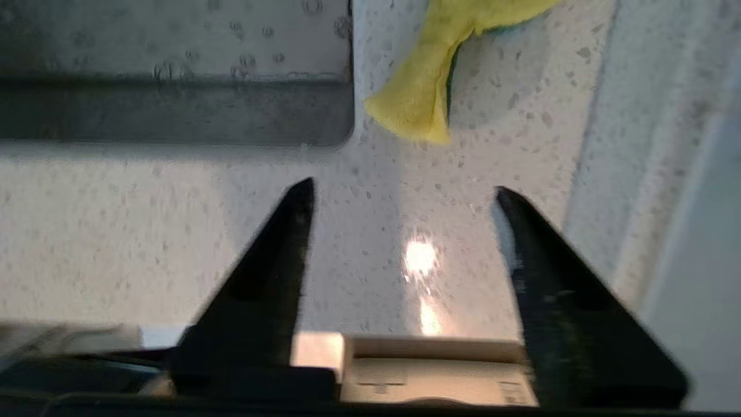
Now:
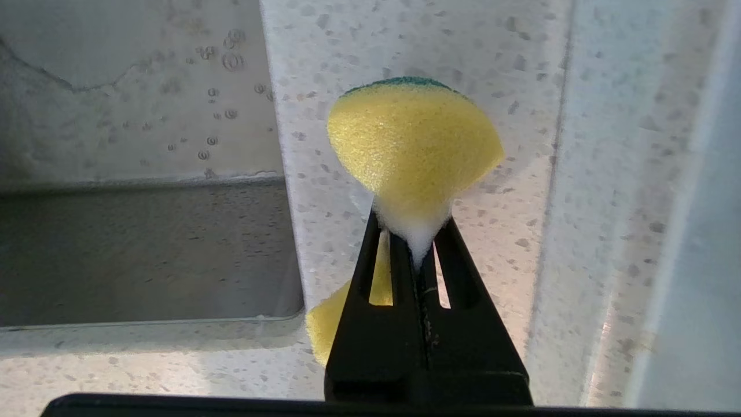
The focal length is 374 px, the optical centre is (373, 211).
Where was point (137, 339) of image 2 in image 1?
[182, 151]
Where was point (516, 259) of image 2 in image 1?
[576, 73]
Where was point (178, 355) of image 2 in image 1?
[222, 167]
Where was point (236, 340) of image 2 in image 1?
[281, 155]
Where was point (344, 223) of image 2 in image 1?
[406, 17]
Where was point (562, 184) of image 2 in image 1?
out of view
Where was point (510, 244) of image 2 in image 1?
[572, 53]
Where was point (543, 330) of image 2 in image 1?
[596, 152]
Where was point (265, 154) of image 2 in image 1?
[300, 52]
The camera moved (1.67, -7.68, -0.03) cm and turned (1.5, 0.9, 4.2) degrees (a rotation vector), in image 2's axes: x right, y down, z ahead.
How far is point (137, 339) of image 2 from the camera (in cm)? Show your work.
Same point in image 1: (182, 151)
Lens distortion: small
With the camera's turn undone = (182, 151) rotated by (-1.5, -0.9, -4.2) degrees = (172, 175)
Disparity in y = 175 - 339 = -164 px
Pixels from centre = 175 - 211 = -36 px
Depth = (focal length * move down - pixels from centre * move ahead) / disparity = (374 * (-7.68) - (-36) * (-0.03)) / (-164) = (-2872.32 - 1.08) / (-164) = -2873.4 / (-164) = 17.5 cm
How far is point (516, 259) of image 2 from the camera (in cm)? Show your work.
Same point in image 1: (576, 73)
Lens distortion: small
With the camera's turn undone = (576, 73) rotated by (-1.5, -0.9, -4.2) degrees = (556, 71)
Disparity in y = 71 - 259 = -188 px
Pixels from centre = 71 - 211 = -140 px
Depth = (focal length * move down - pixels from centre * move ahead) / disparity = (374 * (-7.68) - (-140) * (-0.03)) / (-188) = (-2872.32 - 4.2) / (-188) = -2876.52 / (-188) = 15.3 cm
